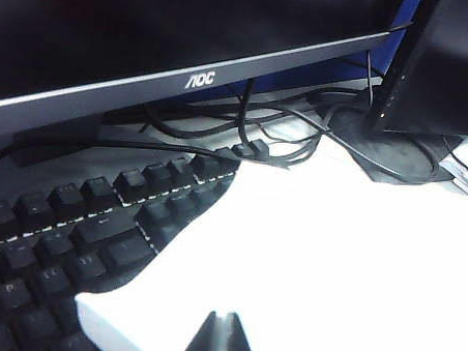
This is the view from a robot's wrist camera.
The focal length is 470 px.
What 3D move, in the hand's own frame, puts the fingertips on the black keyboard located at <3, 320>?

Left 4.5 inches, down 4.1 inches, forward 3.4 inches

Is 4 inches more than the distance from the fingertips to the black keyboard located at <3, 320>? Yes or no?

No

